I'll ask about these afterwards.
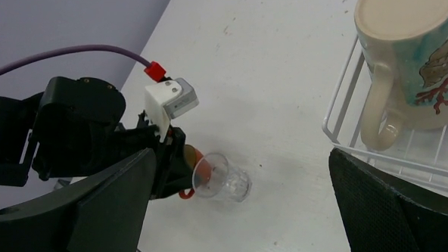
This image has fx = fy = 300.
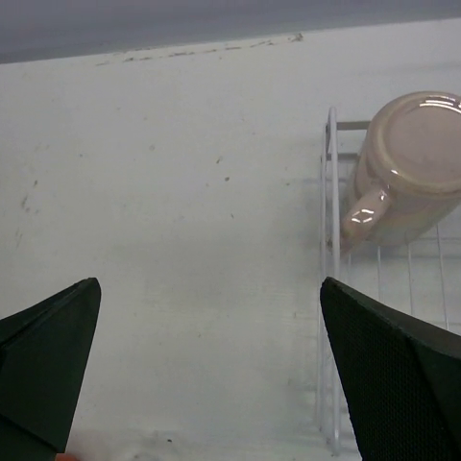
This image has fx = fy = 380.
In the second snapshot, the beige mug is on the right.
